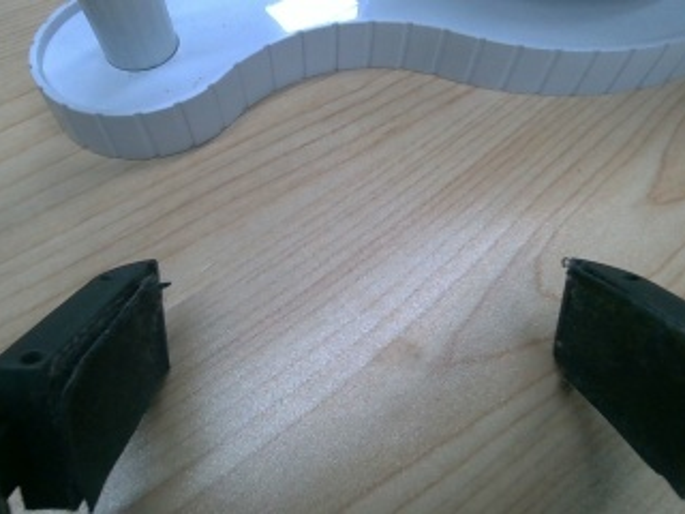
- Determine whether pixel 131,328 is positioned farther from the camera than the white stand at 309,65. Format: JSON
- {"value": false}
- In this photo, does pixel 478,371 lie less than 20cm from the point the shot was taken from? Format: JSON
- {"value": true}
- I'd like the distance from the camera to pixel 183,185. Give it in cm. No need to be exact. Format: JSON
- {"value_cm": 12}
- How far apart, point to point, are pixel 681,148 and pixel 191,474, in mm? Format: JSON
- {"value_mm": 146}
